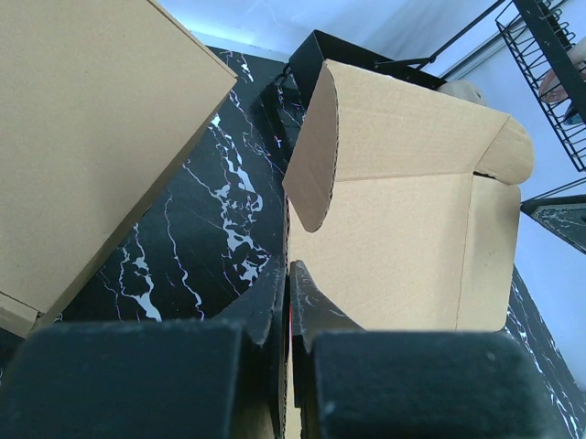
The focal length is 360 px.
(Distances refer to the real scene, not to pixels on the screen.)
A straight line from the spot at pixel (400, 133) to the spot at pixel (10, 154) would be twenty-two centimetres long.
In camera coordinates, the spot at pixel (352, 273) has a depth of twenty-three centimetres.
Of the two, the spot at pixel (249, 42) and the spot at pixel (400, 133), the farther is the spot at pixel (249, 42).
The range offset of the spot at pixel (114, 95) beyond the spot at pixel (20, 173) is five centimetres.
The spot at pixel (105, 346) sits three centimetres from the camera.
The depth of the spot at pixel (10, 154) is nineteen centimetres.
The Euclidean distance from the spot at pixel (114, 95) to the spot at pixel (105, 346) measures twenty-six centimetres.
